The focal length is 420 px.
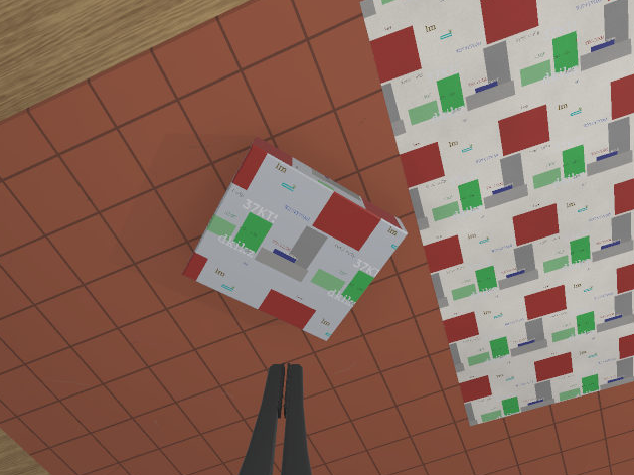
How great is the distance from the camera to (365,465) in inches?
12.99

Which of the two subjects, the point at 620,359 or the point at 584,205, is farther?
the point at 620,359

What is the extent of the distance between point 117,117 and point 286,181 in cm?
9.2

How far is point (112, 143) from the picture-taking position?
216 mm

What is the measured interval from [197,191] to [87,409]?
186 mm

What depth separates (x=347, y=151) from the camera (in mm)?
223

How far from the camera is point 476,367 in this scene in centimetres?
29.1

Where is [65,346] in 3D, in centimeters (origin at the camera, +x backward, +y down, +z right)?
(-26.9, 7.0, -16.2)

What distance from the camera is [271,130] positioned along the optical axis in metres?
0.22

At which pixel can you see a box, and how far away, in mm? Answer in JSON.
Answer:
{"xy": [293, 243], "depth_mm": 221}

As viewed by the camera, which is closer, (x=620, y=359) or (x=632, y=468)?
(x=620, y=359)

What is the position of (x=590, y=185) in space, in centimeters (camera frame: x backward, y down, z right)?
(-23.7, -3.0, 15.6)

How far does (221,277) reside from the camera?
0.23 metres

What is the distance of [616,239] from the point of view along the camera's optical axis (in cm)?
25.2

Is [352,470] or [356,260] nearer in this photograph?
[356,260]

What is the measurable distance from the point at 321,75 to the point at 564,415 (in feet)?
1.00

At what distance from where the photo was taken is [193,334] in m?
0.27

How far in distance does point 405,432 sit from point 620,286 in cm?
18.0
